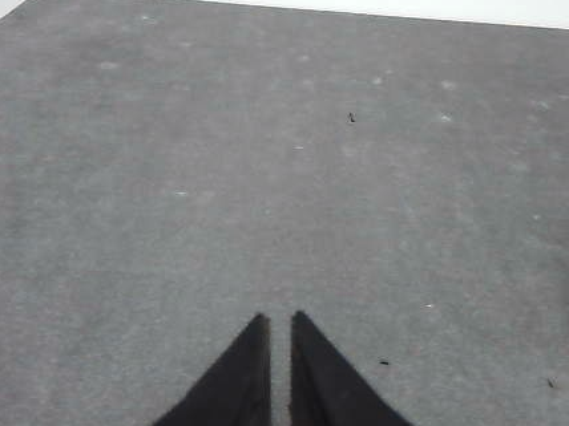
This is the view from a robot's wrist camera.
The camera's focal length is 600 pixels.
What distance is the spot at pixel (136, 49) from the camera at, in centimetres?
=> Its depth is about 55.6 centimetres.
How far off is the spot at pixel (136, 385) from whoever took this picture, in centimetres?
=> Estimated at 25.3 centimetres.
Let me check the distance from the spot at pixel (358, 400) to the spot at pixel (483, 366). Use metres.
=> Somewhere around 0.207 metres.
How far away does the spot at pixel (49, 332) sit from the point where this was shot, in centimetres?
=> Close to 27.2 centimetres.
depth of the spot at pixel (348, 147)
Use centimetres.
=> That's 43.2 centimetres.
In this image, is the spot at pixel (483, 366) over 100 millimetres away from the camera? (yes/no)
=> yes
